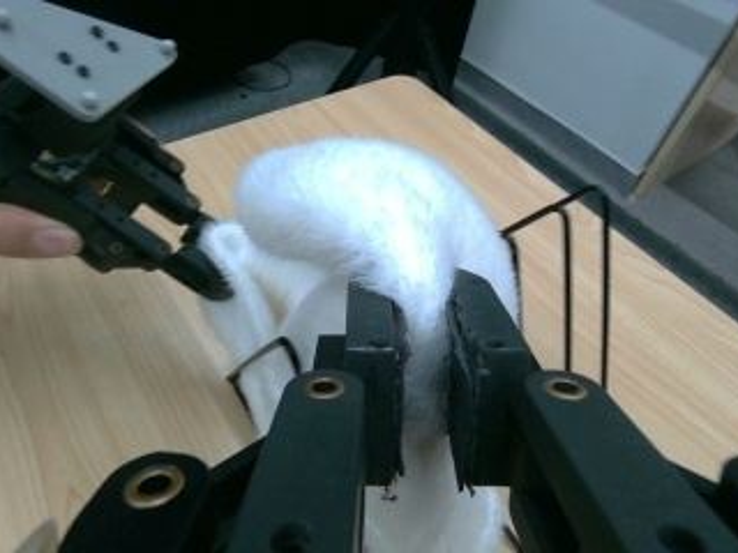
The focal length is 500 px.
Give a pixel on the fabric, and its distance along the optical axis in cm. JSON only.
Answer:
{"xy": [425, 335], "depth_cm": 9.5}

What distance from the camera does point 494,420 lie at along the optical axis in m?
0.079

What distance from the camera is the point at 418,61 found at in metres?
1.506

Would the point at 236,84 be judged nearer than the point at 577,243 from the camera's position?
No

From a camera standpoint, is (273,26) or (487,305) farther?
(273,26)

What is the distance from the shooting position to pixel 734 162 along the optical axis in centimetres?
159.3

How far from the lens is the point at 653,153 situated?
1340 mm

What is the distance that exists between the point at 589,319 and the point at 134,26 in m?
1.399

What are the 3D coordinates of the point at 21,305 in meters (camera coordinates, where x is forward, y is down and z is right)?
(0.362, 0.021, -0.252)

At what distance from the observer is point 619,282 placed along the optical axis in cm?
42.4

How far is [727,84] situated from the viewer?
114.7cm

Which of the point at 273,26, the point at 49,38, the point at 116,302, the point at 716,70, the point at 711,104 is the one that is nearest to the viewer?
the point at 49,38

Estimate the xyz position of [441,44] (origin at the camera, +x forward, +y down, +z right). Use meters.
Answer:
(1.457, -0.677, 0.212)

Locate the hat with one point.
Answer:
[367, 208]

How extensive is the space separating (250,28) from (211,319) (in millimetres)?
1487

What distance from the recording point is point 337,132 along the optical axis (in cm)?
52.2

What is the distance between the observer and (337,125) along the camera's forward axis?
0.529 metres

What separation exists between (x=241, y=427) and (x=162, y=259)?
12.8cm

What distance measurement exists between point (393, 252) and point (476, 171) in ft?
1.378
